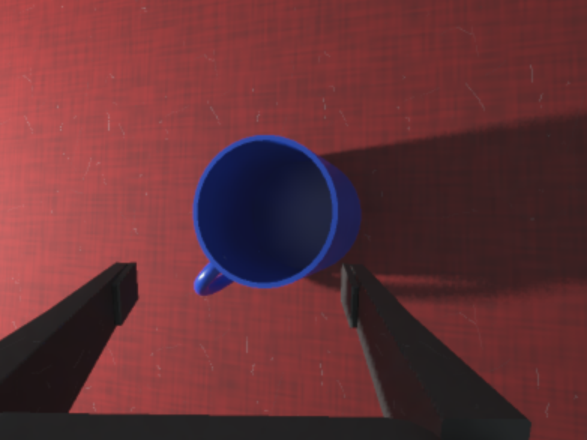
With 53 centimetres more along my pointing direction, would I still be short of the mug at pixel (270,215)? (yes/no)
No.
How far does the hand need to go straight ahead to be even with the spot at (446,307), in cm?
15.9 centimetres more.
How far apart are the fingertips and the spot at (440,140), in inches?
My estimate: 9.3 inches.
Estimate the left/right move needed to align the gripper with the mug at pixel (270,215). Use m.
My estimate is 0.011 metres right.
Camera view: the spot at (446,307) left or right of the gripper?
right
